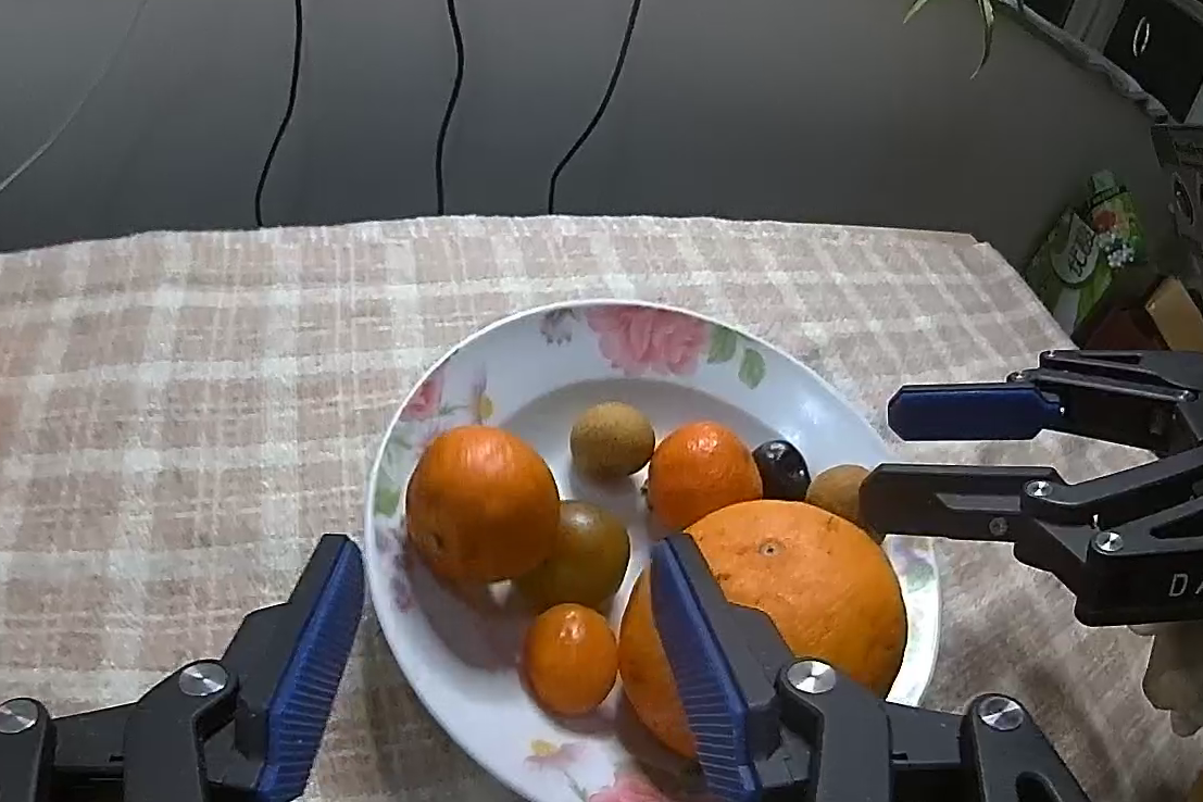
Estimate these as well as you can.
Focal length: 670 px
Input: If the large orange at column 801, row 564 were knocked straight sideways toward the farther of the photo's left and right edges, which edge would it head for, right or left?
Output: left
Input: Suppose the picture is spun 180°: on which side of the round orange at column 480, row 496 does the large orange at column 801, row 564 land, right or left?
Output: left
